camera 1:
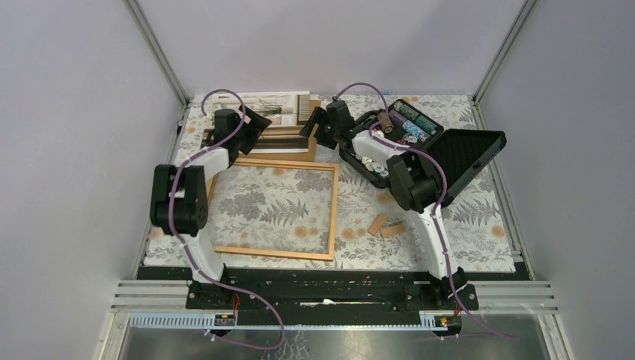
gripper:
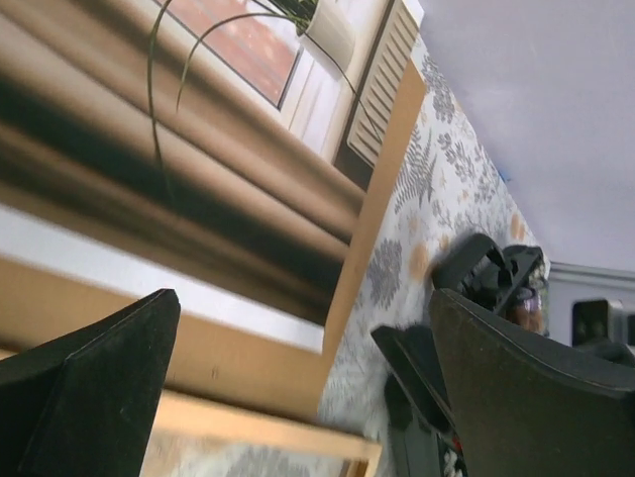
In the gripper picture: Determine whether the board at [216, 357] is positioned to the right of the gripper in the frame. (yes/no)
no
